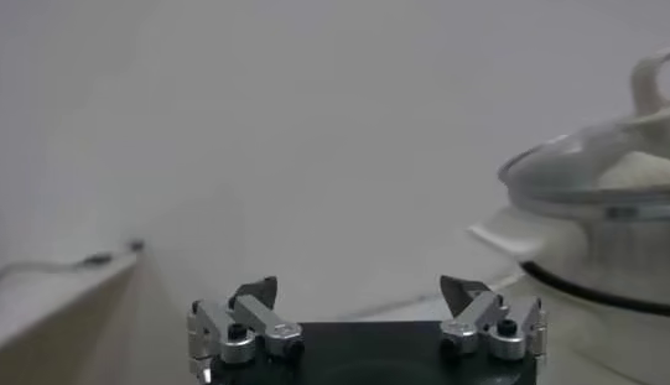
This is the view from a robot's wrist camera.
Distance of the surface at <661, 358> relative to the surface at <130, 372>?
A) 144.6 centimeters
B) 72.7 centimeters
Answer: B) 72.7 centimeters
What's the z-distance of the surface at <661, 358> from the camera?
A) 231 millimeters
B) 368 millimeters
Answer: A) 231 millimeters
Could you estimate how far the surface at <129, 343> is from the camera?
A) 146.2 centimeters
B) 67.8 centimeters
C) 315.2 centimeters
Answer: B) 67.8 centimeters
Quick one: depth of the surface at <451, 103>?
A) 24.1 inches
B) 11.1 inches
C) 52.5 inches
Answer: A) 24.1 inches
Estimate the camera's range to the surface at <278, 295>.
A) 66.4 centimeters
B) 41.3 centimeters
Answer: A) 66.4 centimeters
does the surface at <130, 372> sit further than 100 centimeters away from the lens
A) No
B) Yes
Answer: A) No
